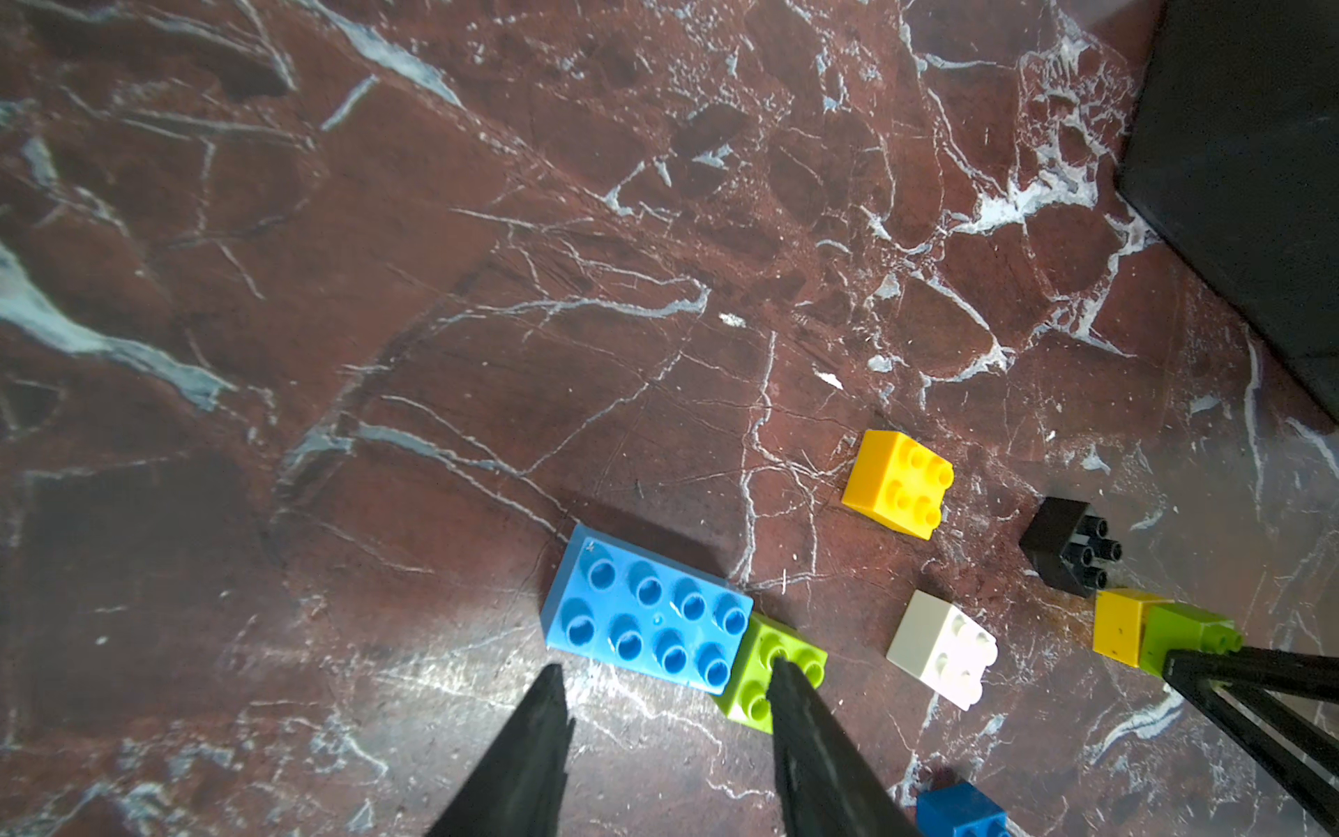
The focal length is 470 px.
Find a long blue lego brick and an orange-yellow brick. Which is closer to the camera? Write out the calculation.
Long blue lego brick: pixel (634, 612), depth ≈ 14.7 cm
Orange-yellow brick: pixel (899, 483), depth ≈ 18.3 cm
Comparison: 14.7 < 18.3
Closer: long blue lego brick
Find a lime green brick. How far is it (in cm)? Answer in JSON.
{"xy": [769, 640], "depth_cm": 16.3}
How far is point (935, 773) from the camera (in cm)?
21.7
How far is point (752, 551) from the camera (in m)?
0.183
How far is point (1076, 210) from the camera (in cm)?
25.0
